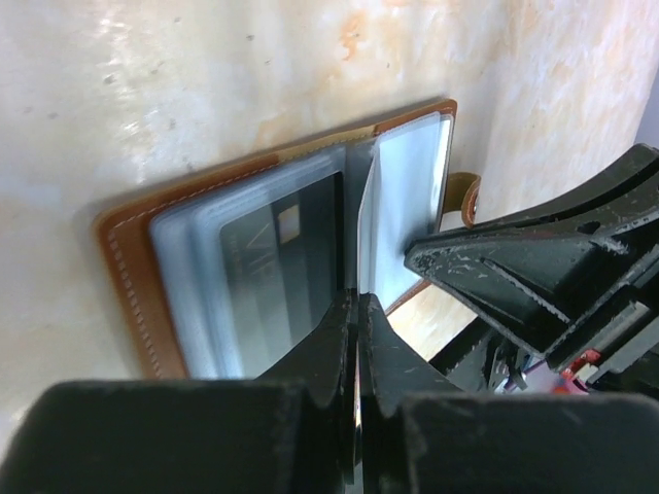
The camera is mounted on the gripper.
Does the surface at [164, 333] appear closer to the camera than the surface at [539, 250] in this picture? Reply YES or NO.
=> YES
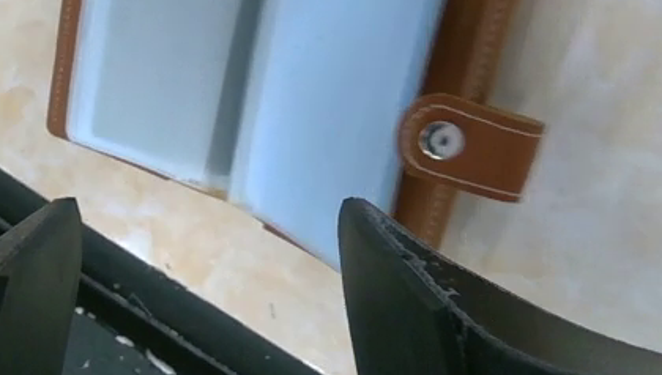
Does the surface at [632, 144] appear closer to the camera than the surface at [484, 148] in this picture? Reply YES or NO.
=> NO
